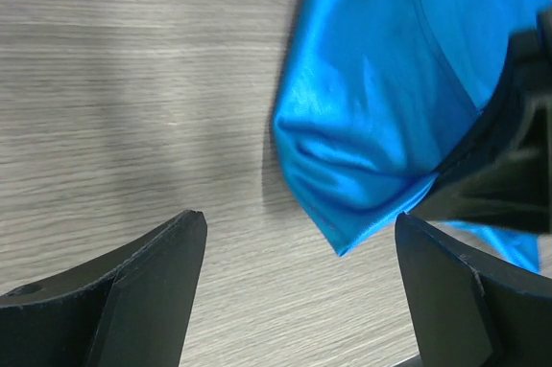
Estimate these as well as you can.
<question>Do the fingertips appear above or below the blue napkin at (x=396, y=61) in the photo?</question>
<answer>Below</answer>
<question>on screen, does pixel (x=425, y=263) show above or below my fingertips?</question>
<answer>Below</answer>
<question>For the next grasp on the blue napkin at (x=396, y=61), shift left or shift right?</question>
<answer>Right</answer>
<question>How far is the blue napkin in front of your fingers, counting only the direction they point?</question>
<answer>117 mm</answer>
